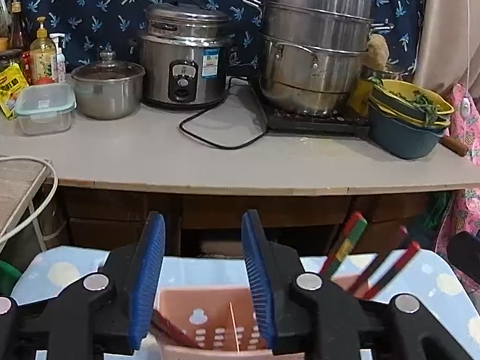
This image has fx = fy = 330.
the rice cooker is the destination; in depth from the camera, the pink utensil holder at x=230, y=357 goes farther
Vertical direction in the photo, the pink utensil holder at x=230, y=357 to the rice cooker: up.
